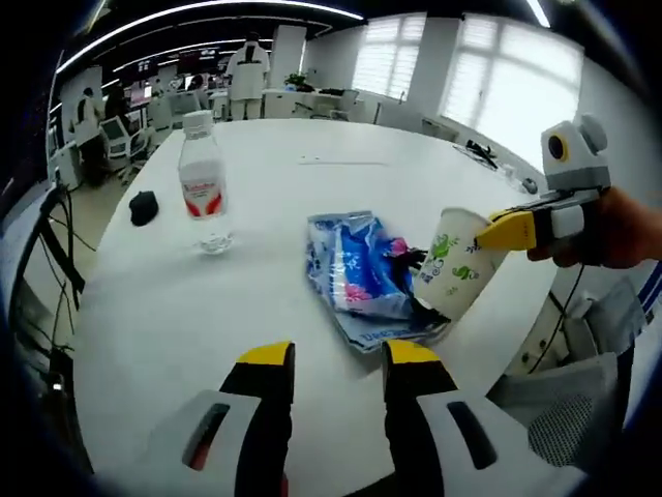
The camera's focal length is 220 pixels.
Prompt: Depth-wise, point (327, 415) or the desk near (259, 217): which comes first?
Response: point (327, 415)

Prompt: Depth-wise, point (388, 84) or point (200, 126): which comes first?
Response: point (200, 126)

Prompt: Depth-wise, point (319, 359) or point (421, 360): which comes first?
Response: point (421, 360)

